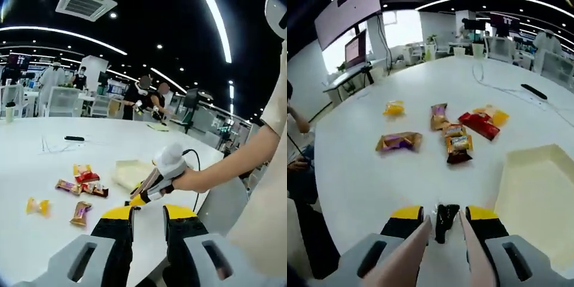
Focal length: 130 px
Could you estimate how far the container near column 543, row 196 is from the camera? Answer in inches.
=> Along the camera's viewing axis, the container near column 543, row 196 is 4.5 inches out.
How much distance lies between the snack packs near column 457, row 143 and the bench near column 371, row 173, point to point? Answer in inches.
=> The Euclidean distance from the snack packs near column 457, row 143 to the bench near column 371, row 173 measures 5.9 inches.
Give me the depth of the snack packs near column 457, row 143. Answer in inches.
=> From the lens, the snack packs near column 457, row 143 is about 7.2 inches away.
